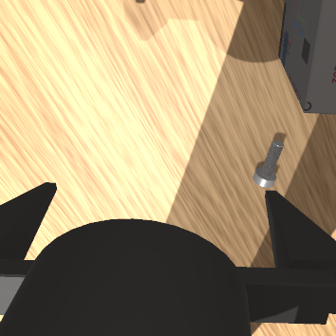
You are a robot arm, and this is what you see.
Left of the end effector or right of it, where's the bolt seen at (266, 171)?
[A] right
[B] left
A
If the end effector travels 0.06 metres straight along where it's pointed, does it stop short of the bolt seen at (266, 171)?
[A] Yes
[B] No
A
